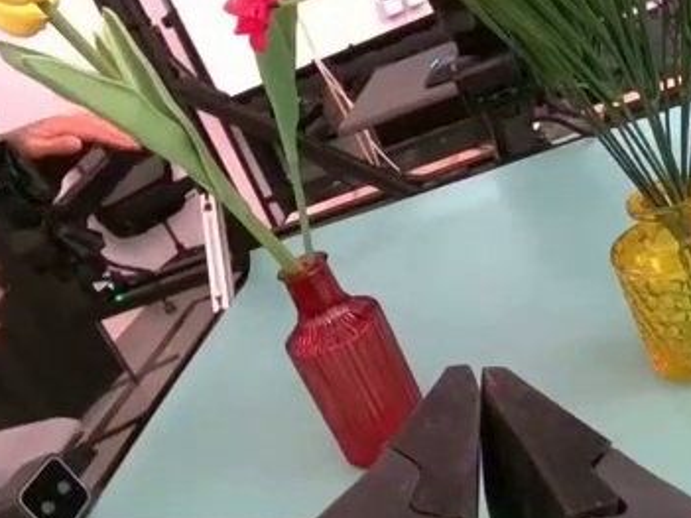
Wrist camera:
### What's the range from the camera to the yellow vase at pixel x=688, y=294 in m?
~0.288 metres

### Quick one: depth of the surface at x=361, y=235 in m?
~0.746 metres

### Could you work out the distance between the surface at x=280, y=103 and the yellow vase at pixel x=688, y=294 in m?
~0.222 metres

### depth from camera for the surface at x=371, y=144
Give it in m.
~1.103 metres

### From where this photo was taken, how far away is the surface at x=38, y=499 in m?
~0.441 metres

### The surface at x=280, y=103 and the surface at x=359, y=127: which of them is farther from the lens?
the surface at x=359, y=127

